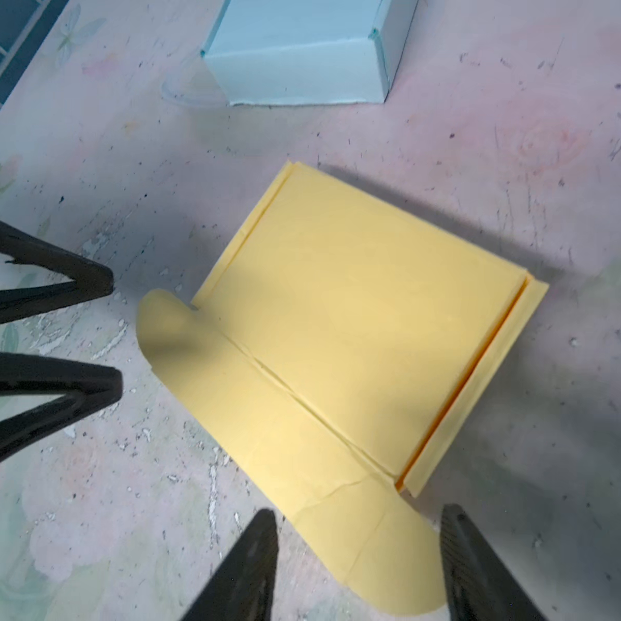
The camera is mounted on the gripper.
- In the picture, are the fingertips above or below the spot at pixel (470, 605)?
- above
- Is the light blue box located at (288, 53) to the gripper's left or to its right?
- left
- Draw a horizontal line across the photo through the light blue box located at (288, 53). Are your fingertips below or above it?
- below
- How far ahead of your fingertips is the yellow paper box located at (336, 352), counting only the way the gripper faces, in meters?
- 0.081 meters
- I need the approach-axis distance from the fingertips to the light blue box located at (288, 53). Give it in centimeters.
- 24.6 centimeters
